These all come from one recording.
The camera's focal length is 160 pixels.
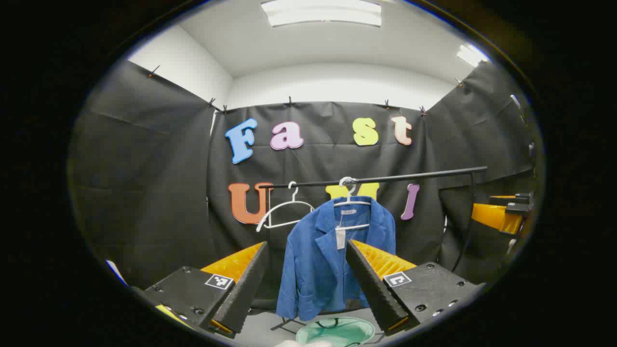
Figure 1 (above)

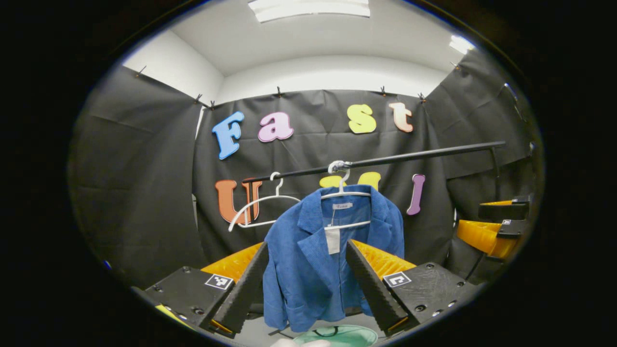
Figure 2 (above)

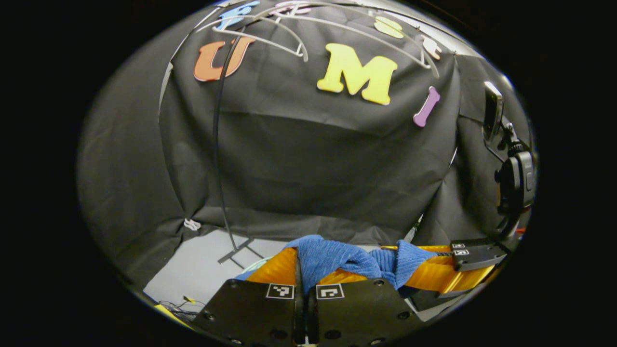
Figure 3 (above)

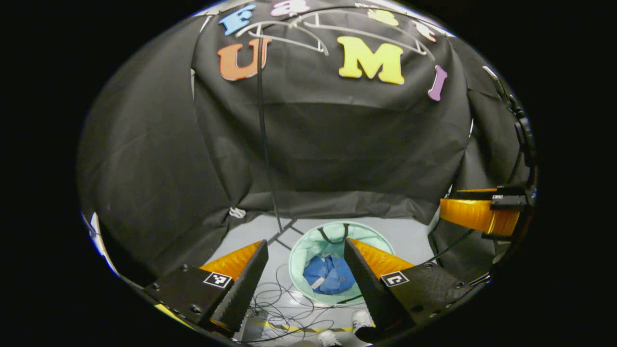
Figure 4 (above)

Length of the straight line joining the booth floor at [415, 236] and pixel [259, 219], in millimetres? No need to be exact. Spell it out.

One thousand ninety-four millimetres

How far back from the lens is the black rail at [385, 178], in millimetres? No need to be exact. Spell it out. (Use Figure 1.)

Three hundred ninety-four millimetres

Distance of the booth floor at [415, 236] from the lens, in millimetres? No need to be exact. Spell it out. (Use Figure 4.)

Seven hundred seventy-nine millimetres

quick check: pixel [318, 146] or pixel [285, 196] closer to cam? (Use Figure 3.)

Pixel [318, 146]

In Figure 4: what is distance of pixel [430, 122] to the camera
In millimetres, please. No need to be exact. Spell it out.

Five hundred sixty-seven millimetres

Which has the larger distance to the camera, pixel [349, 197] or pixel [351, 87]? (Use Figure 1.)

Pixel [351, 87]

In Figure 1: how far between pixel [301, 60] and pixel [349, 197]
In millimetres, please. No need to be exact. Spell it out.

Two thousand twenty-seven millimetres

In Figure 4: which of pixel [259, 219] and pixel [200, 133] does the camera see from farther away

Pixel [259, 219]

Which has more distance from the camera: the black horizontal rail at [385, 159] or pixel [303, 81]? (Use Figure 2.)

Pixel [303, 81]

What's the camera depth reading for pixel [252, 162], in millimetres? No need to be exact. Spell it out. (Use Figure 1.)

Nine hundred two millimetres

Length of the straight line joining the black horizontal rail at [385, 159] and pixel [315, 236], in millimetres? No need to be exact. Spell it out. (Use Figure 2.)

Two hundred thirty-seven millimetres

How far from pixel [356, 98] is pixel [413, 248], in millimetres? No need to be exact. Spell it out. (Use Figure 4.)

One thousand twenty-four millimetres

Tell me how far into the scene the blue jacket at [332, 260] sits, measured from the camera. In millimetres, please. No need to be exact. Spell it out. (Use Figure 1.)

Three hundred eighty millimetres

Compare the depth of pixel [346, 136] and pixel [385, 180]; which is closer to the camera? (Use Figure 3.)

Pixel [346, 136]

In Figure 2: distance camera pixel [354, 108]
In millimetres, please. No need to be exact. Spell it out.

Eight hundred thirty-four millimetres

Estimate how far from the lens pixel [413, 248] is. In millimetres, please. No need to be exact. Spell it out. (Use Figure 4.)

Seven hundred five millimetres

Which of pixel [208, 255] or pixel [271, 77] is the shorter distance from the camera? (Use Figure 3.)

Pixel [271, 77]

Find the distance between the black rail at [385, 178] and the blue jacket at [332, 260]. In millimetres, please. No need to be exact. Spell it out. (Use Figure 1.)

Three hundred seven millimetres

